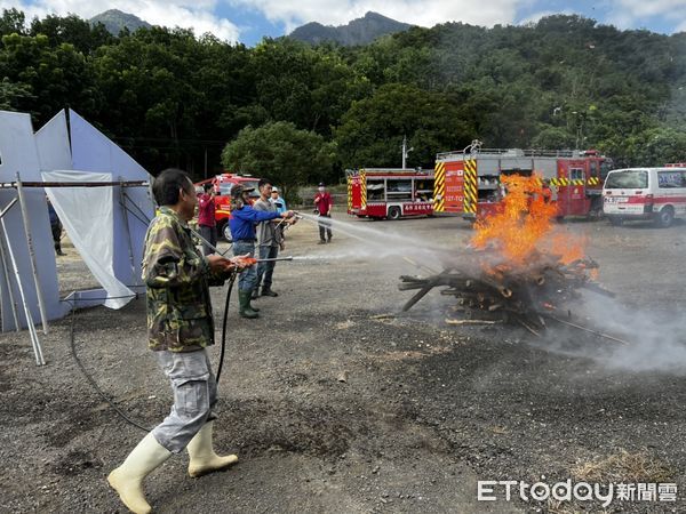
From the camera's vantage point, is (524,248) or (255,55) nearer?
(524,248)

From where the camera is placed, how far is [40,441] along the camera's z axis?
3.93m

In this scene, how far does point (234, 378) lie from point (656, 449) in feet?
12.1

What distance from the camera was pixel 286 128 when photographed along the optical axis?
35.0 m

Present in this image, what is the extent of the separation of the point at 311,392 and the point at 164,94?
49.9 meters

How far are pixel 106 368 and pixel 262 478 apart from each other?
9.72 feet

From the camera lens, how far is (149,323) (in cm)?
300

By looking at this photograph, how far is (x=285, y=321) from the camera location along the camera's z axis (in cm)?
711

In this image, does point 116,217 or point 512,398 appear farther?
point 116,217

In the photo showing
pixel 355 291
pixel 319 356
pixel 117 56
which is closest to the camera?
pixel 319 356

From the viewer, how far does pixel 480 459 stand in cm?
348

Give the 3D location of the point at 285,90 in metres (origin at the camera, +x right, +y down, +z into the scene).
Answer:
(-6.27, -18.06, 53.56)

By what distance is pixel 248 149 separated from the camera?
113 feet

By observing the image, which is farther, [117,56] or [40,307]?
[117,56]

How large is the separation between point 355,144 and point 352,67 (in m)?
26.8

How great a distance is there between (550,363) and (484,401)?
1242 mm

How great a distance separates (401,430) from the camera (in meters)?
3.92

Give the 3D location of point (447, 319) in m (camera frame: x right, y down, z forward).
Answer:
(1.40, 0.83, 6.59)

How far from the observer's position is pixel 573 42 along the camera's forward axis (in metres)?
17.1

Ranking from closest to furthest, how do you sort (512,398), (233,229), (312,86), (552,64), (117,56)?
1. (512,398)
2. (233,229)
3. (552,64)
4. (117,56)
5. (312,86)

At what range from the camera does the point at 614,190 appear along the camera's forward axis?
59.7ft

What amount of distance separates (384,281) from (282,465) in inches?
253

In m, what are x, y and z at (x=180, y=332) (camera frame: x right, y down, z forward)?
(-0.96, 0.45, 2.92)
